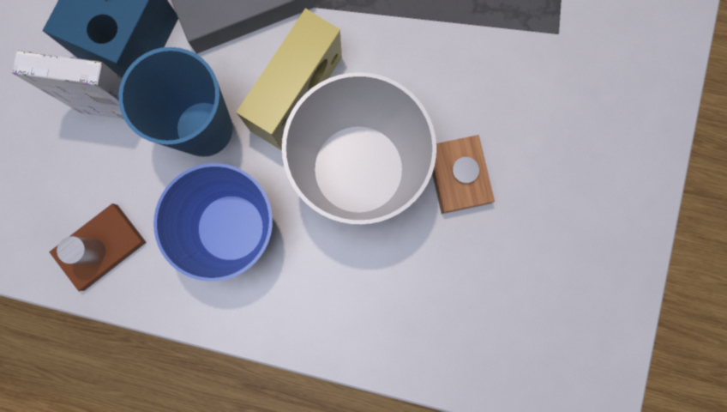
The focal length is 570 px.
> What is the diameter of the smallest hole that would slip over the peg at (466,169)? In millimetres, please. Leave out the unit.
24
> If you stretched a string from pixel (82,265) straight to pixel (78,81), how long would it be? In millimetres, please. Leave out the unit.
173
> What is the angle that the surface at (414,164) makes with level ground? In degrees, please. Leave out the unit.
79
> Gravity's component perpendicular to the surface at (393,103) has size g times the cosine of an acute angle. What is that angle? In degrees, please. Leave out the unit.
82
